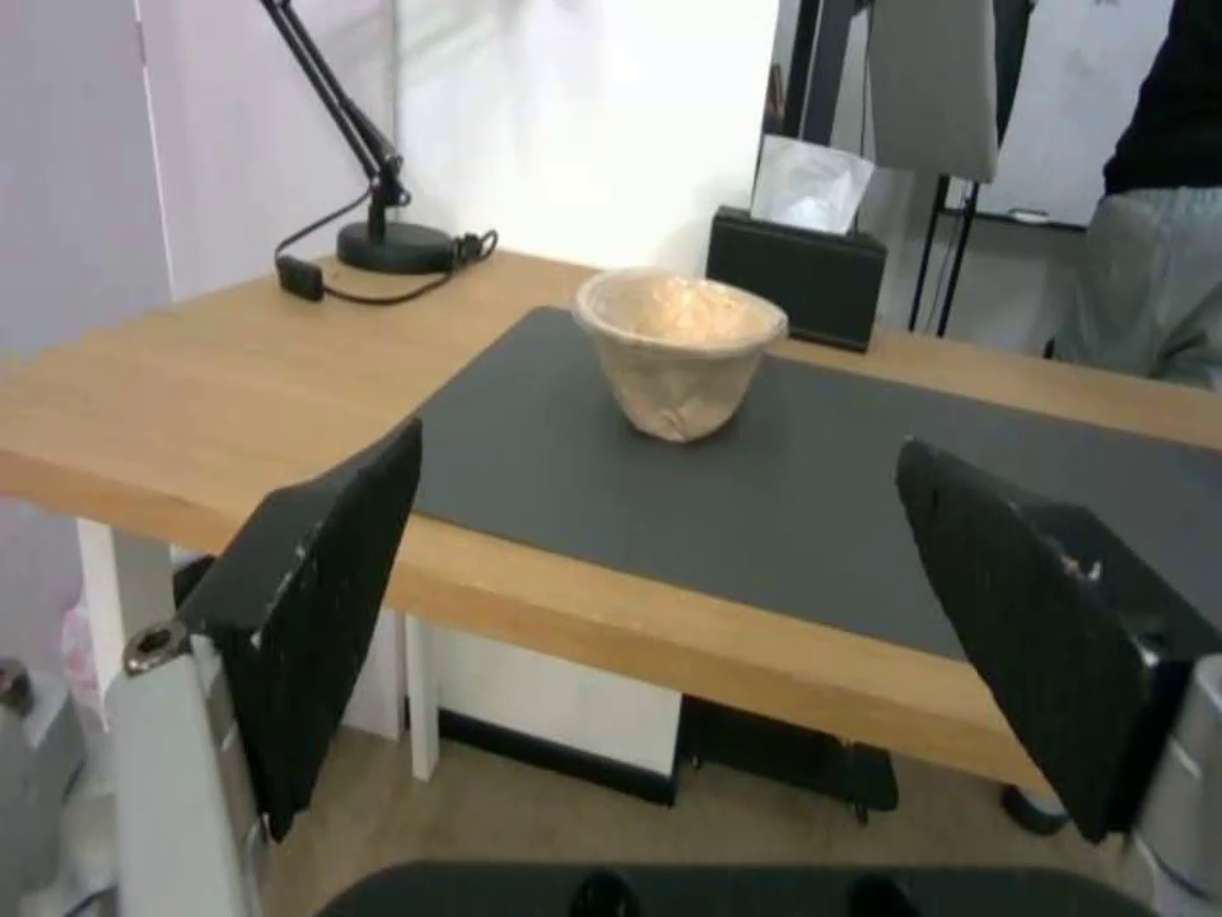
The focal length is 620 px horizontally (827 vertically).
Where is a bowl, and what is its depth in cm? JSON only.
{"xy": [677, 347], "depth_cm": 38.6}
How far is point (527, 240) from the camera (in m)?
0.941
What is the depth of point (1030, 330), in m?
2.703
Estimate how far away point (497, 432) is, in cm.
44.3
